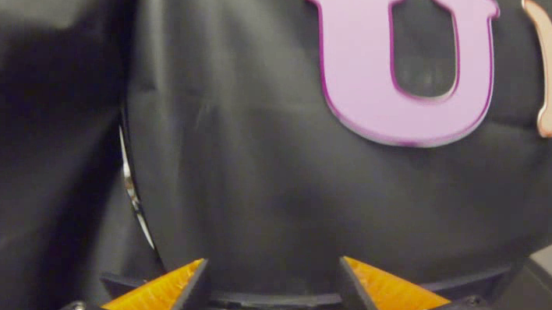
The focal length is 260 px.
Along the camera's viewing axis, pixel <343, 189> is 36.3cm out.
The Euclidean distance from pixel <86, 76> to pixel <155, 27> measures 11.6cm.
From the viewpoint of this photo, pixel <154, 33> is 27.5cm away.
Of pixel <408, 161> and pixel <86, 76>, the one farther from the camera is pixel <408, 161>.
The vector from pixel <190, 162> to pixel <154, 33> has a length of 21.1cm.
Measured from the camera, pixel <155, 27> is 27.4cm away.
